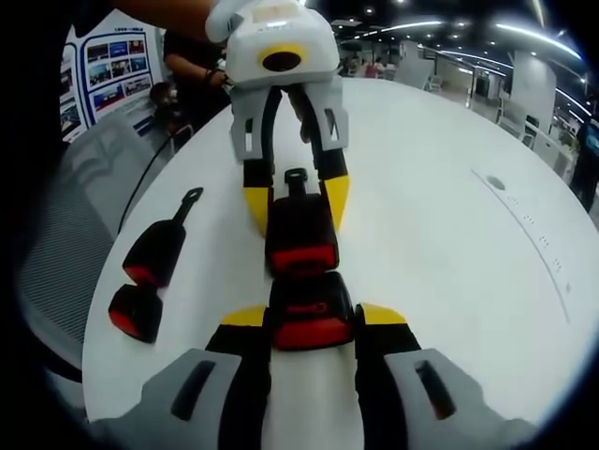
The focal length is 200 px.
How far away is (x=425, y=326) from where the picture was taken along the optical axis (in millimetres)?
105

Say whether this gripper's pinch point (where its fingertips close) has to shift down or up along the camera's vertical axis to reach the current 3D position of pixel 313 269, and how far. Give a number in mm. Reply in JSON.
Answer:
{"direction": "up", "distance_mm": 29}

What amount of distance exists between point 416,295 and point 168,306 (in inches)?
8.01

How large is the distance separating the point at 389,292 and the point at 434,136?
38.6 cm

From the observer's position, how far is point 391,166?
0.25 metres

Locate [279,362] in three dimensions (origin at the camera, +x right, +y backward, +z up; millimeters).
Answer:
(-17, -102, -88)

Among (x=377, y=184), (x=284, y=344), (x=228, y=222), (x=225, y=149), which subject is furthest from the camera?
(x=225, y=149)

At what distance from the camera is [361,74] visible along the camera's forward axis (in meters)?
4.02

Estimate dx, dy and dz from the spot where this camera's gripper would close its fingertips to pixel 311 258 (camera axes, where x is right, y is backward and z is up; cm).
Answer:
(-0.1, -0.7, 3.8)

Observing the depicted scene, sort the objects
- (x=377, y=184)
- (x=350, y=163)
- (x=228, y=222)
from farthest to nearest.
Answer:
1. (x=350, y=163)
2. (x=377, y=184)
3. (x=228, y=222)

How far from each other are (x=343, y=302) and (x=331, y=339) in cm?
2.3

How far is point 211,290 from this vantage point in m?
0.14

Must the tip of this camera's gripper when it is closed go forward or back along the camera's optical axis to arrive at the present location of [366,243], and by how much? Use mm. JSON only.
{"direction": "forward", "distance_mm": 38}

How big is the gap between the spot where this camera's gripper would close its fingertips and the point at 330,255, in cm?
4.2

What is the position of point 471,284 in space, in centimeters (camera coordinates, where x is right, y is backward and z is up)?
(13.8, -11.7, -5.2)

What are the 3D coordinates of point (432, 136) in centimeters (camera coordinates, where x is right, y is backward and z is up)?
(27.7, -34.0, 18.7)

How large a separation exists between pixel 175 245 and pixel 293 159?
0.20 metres

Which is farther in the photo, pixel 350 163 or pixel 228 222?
pixel 350 163

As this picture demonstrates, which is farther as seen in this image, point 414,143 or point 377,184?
point 414,143

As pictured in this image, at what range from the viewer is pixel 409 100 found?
0.61m

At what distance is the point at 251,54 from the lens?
9.0 cm

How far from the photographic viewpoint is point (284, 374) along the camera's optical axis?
3.77 inches

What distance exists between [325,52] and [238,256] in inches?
6.89

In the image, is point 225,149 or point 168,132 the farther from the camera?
point 168,132

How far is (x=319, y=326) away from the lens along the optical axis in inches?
3.84

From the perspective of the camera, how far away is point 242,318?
0.287 feet

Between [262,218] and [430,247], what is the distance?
0.488ft
